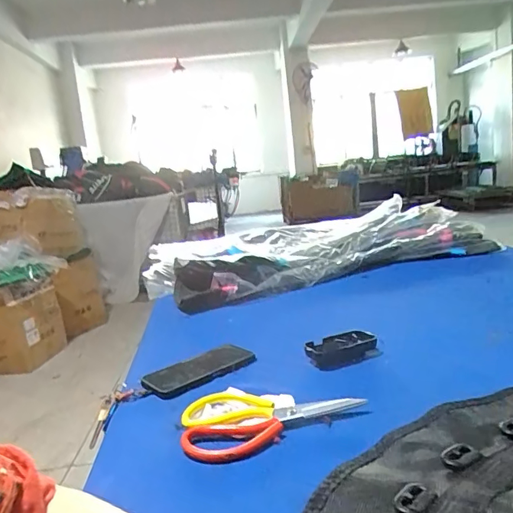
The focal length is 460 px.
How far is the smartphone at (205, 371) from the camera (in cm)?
69.7
